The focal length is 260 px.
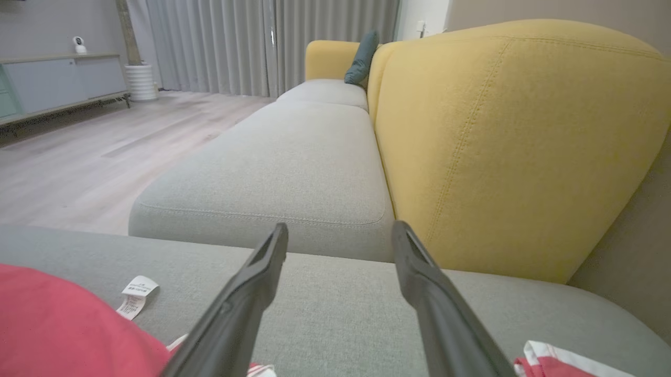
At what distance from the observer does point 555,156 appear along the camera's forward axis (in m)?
0.333

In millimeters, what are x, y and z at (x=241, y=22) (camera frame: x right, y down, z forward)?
(-1106, -2196, 2971)

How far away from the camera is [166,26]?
9.935 feet

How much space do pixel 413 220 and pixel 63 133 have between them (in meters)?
2.587

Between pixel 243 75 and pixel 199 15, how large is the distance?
776mm

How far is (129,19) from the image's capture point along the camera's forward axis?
8.314 feet

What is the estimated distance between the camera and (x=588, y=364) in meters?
0.188

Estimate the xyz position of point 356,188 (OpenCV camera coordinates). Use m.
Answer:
(0.046, -0.048, 0.578)

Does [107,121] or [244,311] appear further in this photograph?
[107,121]

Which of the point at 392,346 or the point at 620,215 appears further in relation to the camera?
the point at 620,215

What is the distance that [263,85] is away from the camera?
3.309m

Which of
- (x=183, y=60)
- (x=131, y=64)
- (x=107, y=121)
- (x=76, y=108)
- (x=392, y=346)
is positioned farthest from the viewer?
(x=183, y=60)

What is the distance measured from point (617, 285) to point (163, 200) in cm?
80.7

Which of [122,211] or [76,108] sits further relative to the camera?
[76,108]

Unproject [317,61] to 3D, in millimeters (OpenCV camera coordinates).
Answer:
(-167, -1375, 2384)

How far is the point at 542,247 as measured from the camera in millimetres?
412

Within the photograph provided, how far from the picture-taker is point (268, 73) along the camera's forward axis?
3.256 metres

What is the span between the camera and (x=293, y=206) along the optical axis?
0.510 metres

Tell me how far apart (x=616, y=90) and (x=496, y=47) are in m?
0.150

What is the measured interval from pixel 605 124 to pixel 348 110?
1.046 metres

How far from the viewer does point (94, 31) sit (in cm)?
232.0

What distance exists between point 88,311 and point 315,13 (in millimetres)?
3568

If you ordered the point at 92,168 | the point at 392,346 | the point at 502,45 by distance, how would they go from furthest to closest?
the point at 92,168 → the point at 502,45 → the point at 392,346
